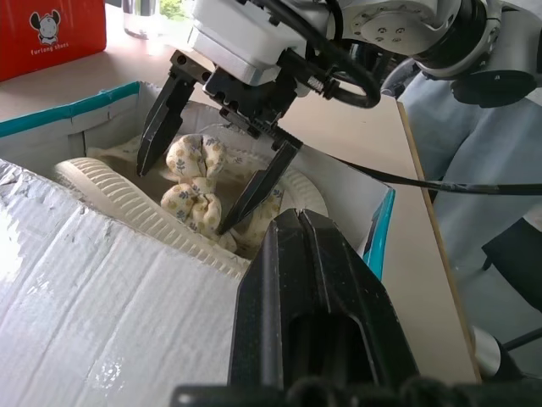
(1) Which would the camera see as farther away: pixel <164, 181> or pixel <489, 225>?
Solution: pixel <489, 225>
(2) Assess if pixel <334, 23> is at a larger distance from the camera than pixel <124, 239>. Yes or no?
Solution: yes
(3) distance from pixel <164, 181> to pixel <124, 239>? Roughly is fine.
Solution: approximately 0.10 metres
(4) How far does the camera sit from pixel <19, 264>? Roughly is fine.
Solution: approximately 0.14 metres
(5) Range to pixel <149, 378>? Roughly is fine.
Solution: approximately 0.12 metres
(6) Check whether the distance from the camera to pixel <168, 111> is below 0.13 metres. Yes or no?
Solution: no
